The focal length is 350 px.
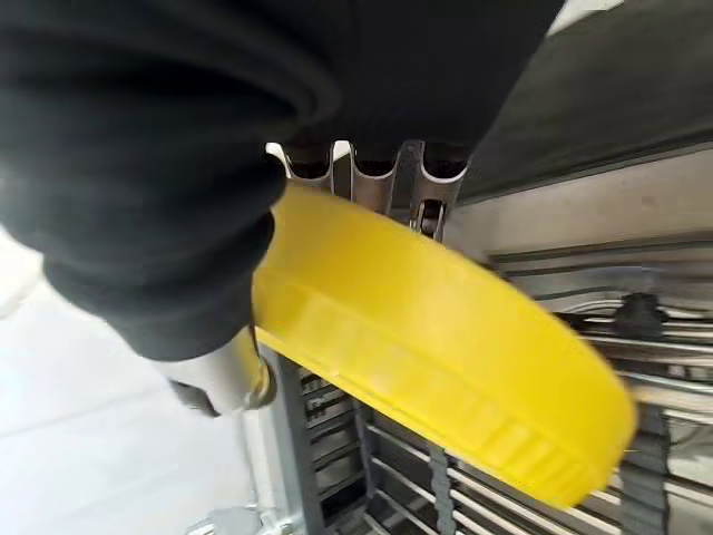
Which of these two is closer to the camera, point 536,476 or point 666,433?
point 536,476

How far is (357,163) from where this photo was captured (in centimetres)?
13.1

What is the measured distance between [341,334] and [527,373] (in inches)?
2.14

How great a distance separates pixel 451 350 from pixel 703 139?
120 millimetres

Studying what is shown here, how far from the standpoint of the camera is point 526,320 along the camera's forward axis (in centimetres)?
10.1

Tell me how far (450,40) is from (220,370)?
92mm

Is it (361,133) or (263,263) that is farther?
(263,263)

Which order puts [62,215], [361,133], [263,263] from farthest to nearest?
[263,263] > [361,133] > [62,215]

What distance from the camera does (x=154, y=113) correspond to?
4.6cm

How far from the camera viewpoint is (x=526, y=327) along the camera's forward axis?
10.1 cm

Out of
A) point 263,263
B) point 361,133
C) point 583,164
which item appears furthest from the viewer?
point 583,164

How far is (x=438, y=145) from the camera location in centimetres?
10.6

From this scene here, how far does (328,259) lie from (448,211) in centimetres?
6.3

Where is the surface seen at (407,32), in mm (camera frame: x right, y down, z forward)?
(11, -42, 58)

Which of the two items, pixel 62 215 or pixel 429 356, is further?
pixel 429 356

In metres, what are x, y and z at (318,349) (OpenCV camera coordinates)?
(-0.007, 0.021, 0.115)

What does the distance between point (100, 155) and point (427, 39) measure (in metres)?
0.054

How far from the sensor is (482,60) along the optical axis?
66mm

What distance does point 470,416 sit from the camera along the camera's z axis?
0.350 ft

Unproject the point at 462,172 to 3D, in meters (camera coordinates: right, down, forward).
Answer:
(0.043, -0.039, 0.122)

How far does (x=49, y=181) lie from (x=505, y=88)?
84mm

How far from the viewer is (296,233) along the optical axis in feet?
0.363

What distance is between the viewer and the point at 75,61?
3.9cm
